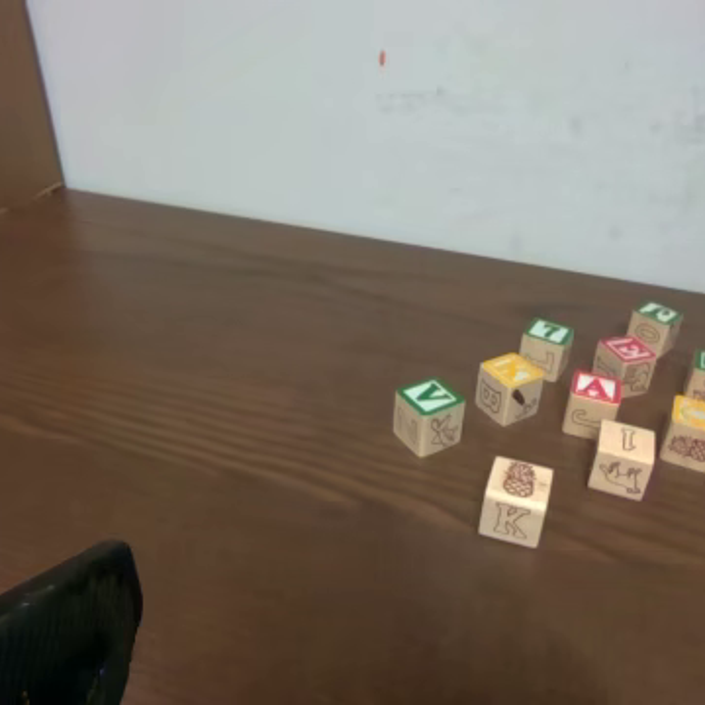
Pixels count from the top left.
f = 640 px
Q: Figure out the distance from the fingertips to the pale pineapple block seen at (x=696, y=427). Use cm. Roughly is fine.
A: About 31 cm.
Q: How far must I push the gripper forward so the fingertips line up with the wooden block seen at (x=621, y=470) in cm? Roughly is fine.
A: About 21 cm.
Q: lateral delta fingertips to the wooden block seen at (x=621, y=470)
Use cm. Roughly is fine.
A: 10 cm right.
